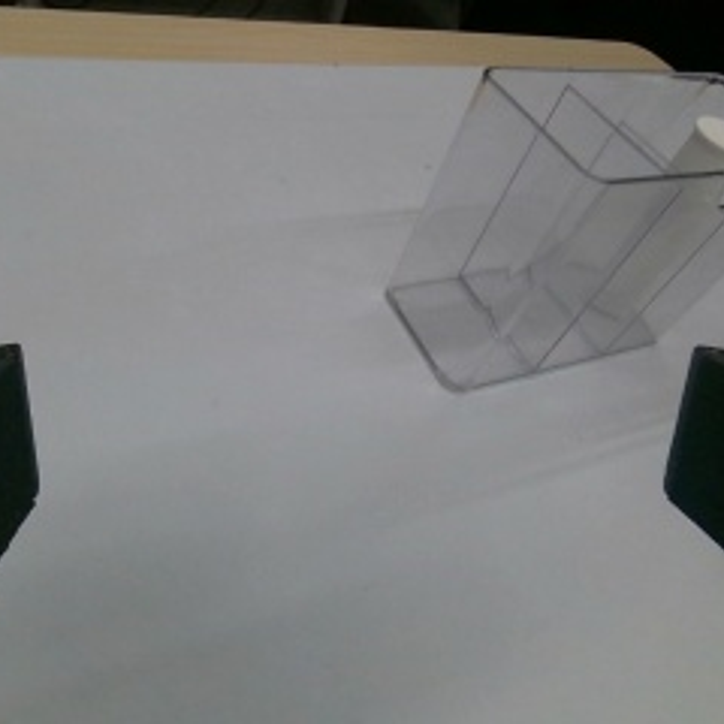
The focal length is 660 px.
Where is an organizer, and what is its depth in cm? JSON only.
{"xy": [577, 236], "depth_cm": 19.8}
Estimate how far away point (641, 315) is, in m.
0.270
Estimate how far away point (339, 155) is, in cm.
34.6
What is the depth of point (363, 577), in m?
0.201
